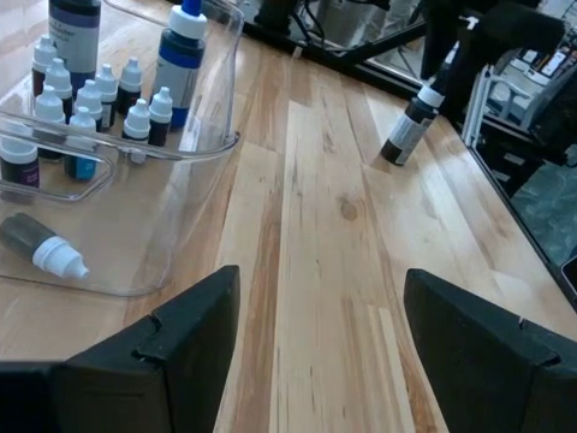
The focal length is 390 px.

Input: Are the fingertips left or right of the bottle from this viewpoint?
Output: right
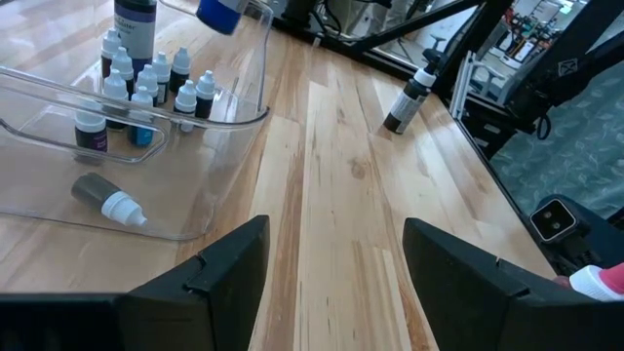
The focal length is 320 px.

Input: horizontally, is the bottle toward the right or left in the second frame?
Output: right
